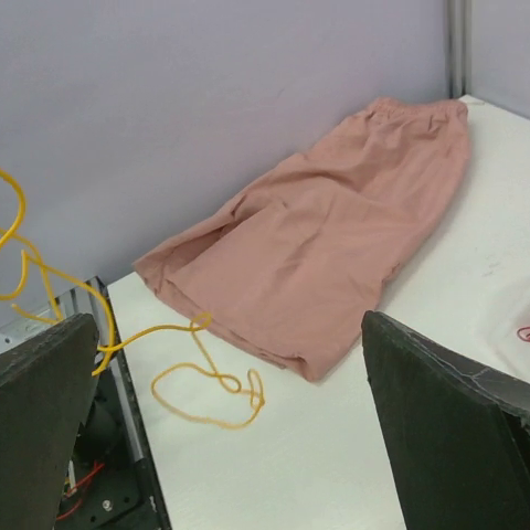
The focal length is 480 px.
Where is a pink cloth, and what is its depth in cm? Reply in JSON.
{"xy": [283, 265], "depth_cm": 66.1}
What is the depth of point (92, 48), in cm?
62.1
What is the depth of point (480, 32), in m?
0.76
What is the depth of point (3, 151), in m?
0.66
